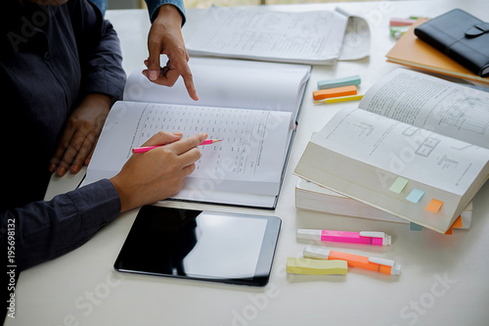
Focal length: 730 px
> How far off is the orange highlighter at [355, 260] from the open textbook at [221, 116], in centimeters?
Roughly 32.8 centimeters in a straight line.
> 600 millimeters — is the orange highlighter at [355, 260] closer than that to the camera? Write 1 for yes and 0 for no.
0
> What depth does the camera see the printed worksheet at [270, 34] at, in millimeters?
Roughly 1369 millimeters.
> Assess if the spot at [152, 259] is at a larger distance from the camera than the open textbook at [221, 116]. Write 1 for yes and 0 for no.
0
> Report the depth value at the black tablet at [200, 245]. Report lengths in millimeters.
It's about 927 millimeters away.
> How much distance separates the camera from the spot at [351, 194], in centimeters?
92.7 centimeters, roughly.
